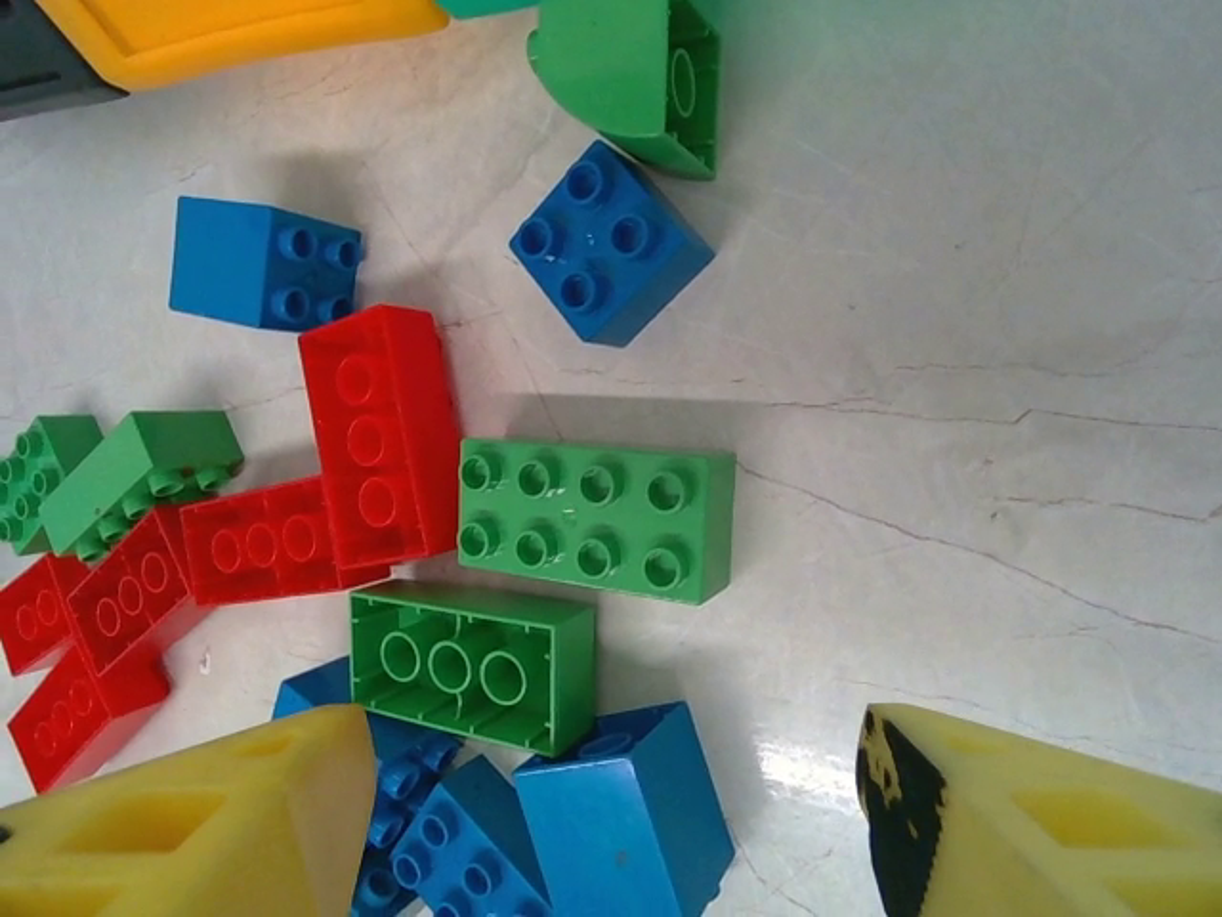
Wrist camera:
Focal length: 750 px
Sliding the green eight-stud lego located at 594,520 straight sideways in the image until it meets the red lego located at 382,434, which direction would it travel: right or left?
Left.

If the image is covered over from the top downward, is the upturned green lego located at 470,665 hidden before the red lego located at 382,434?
No.

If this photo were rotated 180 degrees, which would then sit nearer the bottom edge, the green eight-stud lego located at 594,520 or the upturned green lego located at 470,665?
The green eight-stud lego.

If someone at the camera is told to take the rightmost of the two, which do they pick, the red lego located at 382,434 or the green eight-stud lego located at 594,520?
The green eight-stud lego.

